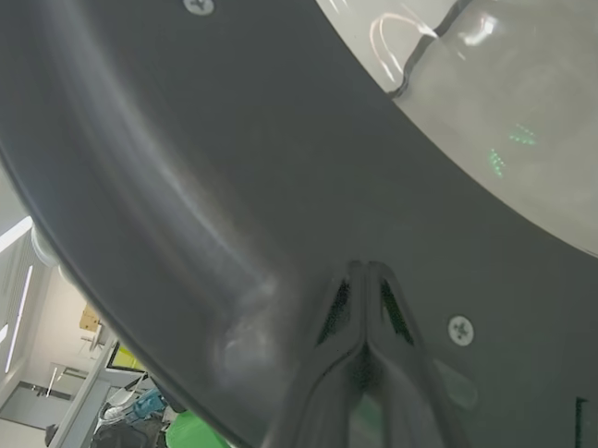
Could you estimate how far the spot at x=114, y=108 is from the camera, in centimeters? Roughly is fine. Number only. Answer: 12
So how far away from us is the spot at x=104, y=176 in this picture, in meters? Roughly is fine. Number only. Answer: 0.12
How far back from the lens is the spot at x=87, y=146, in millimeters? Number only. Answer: 117
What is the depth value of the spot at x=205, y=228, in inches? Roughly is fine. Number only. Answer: 4
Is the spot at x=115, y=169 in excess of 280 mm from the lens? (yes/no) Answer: No
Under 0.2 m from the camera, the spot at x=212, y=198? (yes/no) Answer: Yes
